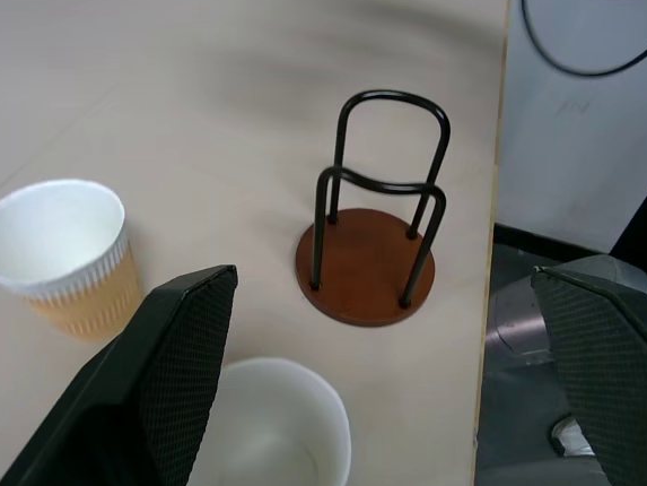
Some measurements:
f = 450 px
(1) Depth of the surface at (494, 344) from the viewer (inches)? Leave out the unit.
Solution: 19.3
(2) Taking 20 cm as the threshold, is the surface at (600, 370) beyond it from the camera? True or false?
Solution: false
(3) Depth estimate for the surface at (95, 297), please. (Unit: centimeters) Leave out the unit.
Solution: 24.4
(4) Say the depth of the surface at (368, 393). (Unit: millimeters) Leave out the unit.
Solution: 274
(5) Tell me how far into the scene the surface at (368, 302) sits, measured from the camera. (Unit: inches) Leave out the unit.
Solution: 12.1
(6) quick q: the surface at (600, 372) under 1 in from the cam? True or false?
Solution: false
